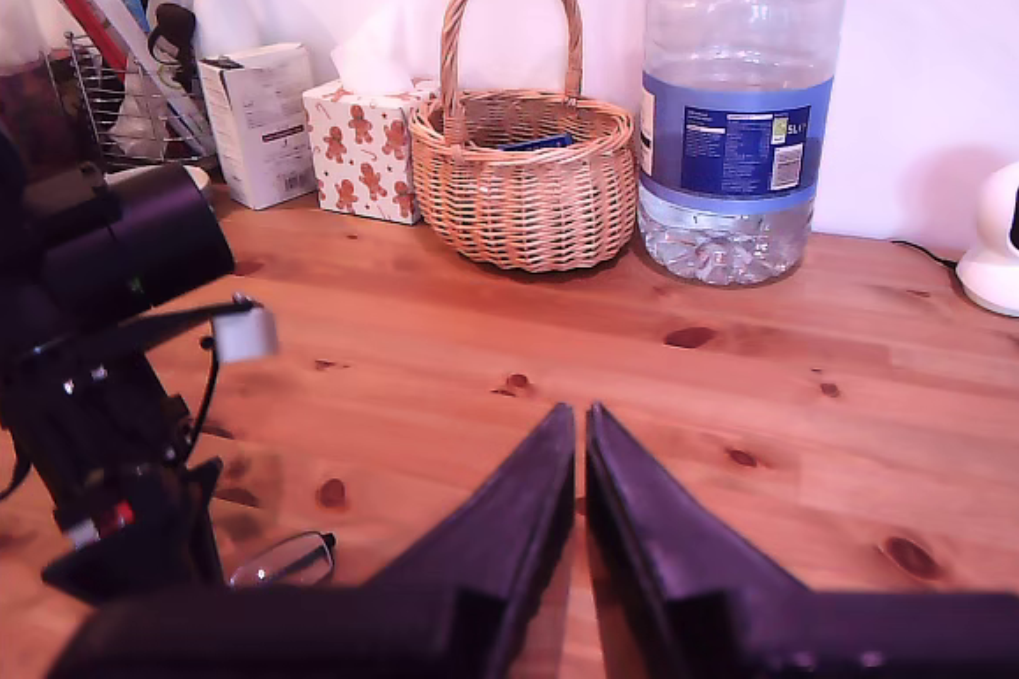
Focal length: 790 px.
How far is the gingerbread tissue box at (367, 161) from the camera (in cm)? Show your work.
Actual size ≈ 12.6 cm
Opposite edges: (367, 216), (369, 95)
Apparent size = √((369 - 367)² + (216 - 95)²) = 121 px
Depth = focal length × actual size / apparent size = 790 × 12.6 / 121 = 82.3 cm
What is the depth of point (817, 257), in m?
0.73
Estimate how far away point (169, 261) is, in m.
0.37
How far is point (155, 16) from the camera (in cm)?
80.7
